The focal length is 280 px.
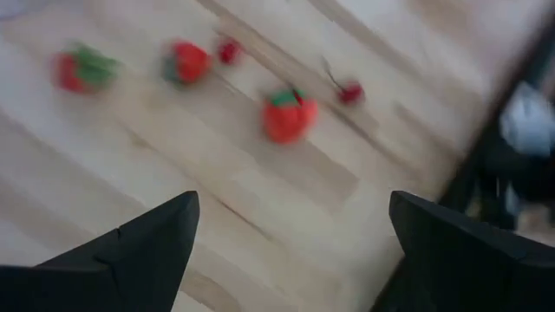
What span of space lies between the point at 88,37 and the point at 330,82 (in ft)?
0.723

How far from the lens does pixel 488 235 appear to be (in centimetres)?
7.0

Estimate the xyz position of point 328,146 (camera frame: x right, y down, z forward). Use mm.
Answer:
(49, -10, 273)

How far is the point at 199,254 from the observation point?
252mm

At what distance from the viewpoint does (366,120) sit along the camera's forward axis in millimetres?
280

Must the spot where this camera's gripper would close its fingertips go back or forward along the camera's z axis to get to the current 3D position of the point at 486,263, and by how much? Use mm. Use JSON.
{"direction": "back", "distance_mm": 43}

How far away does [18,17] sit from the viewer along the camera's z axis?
233mm

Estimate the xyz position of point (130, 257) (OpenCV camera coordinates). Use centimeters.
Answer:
(-3.3, 2.3, 6.2)

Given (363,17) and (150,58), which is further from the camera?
(363,17)

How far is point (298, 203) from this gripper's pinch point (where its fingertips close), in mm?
161

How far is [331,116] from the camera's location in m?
0.274

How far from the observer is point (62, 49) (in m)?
0.238

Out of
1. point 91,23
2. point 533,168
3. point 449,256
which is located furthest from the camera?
point 91,23

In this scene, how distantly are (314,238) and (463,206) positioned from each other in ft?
0.503

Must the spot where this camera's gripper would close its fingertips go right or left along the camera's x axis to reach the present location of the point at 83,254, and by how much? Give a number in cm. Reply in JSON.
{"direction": "left", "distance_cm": 5.2}

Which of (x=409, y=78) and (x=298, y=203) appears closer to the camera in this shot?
(x=298, y=203)

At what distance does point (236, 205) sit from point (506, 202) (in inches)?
9.80

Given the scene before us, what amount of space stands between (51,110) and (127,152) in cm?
7.1

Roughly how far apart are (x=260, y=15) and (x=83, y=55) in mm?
155

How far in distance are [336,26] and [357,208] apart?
7.10 inches

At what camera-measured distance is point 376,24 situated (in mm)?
284

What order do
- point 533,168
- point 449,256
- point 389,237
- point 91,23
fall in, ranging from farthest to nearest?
point 389,237 → point 91,23 → point 533,168 → point 449,256

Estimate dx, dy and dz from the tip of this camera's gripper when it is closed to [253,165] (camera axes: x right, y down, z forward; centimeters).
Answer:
(-3.3, -1.0, 15.2)

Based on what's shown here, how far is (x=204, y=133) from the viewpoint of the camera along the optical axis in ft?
0.837

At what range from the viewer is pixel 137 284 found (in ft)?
0.214

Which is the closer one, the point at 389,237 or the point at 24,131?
the point at 24,131

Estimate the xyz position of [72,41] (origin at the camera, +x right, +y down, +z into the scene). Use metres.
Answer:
(-0.176, -0.098, 0.239)
